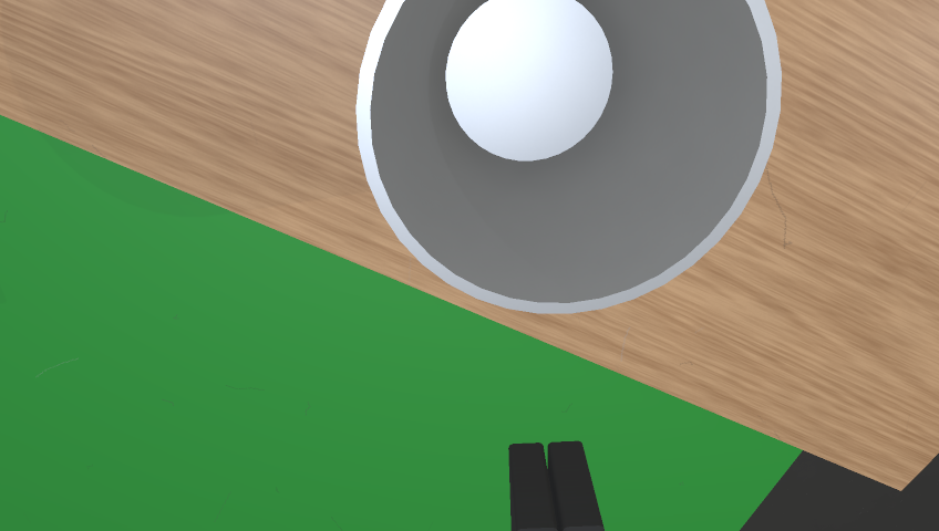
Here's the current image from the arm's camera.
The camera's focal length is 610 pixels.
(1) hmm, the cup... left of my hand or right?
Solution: right
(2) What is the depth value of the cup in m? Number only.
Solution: 0.218
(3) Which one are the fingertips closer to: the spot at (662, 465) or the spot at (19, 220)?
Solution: spot at (662, 465)
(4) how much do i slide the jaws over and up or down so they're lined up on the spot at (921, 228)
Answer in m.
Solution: 0.162 right, then 0.002 up
